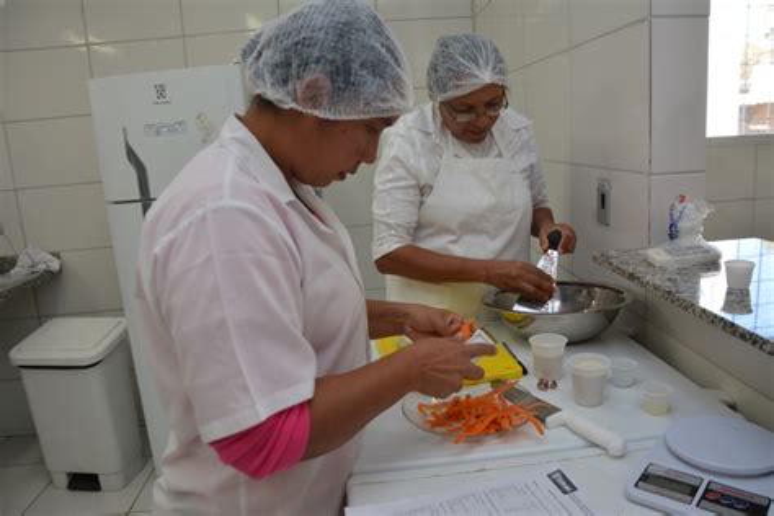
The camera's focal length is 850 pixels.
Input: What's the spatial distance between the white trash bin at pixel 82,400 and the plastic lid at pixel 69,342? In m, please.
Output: 0.22
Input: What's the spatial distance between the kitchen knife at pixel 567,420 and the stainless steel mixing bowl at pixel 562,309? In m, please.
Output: 0.51
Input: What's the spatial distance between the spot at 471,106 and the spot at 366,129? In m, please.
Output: 0.71
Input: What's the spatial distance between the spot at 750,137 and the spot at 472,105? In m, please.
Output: 0.64
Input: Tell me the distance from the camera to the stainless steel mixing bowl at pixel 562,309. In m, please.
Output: 2.02
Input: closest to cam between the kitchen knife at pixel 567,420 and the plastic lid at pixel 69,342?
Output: kitchen knife
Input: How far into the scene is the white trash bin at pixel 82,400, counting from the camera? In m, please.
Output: 3.00
